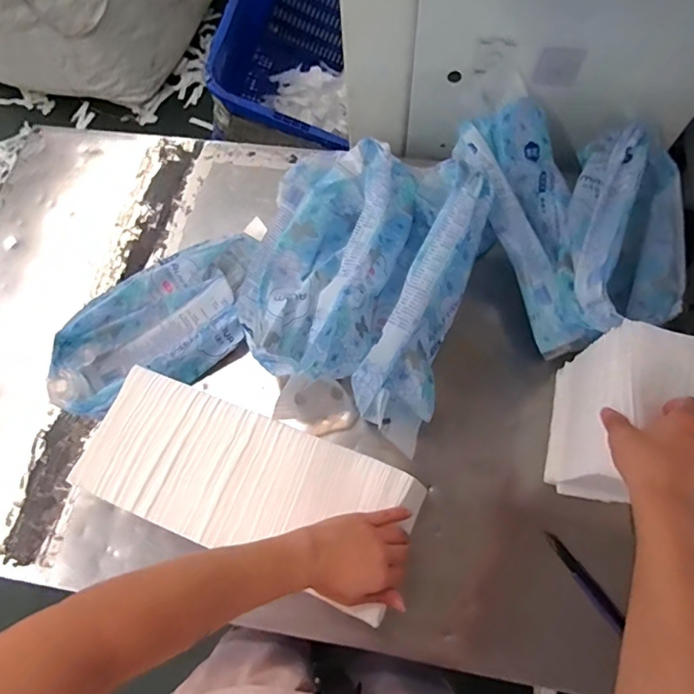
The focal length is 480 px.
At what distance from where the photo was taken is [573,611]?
22.22 inches

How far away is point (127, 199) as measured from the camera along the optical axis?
31.77 inches

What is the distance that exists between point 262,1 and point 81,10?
1.969 feet

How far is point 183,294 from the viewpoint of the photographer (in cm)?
70.2

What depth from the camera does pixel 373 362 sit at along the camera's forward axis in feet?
1.789

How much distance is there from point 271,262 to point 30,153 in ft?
1.814

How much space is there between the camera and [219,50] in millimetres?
1263

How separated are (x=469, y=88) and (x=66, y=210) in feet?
2.231

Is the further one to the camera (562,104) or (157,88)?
(157,88)

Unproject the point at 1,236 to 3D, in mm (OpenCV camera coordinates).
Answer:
(-576, -185, 793)

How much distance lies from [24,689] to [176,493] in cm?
28.3

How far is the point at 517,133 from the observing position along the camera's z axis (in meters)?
0.631

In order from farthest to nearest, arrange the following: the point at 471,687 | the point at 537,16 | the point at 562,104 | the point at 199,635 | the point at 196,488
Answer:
the point at 471,687 → the point at 562,104 → the point at 537,16 → the point at 196,488 → the point at 199,635

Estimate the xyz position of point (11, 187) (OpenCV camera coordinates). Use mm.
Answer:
(-577, -275, 819)

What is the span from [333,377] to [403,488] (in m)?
0.170

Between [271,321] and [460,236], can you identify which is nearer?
[460,236]

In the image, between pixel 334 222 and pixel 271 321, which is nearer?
pixel 271 321

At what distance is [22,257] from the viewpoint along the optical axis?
31.32 inches

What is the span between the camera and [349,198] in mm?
709

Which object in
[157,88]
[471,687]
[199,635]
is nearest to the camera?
[199,635]

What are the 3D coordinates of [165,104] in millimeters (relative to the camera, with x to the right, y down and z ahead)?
(-727, -971, 1910)

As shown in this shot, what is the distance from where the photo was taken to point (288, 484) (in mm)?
537

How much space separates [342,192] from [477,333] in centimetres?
28.4
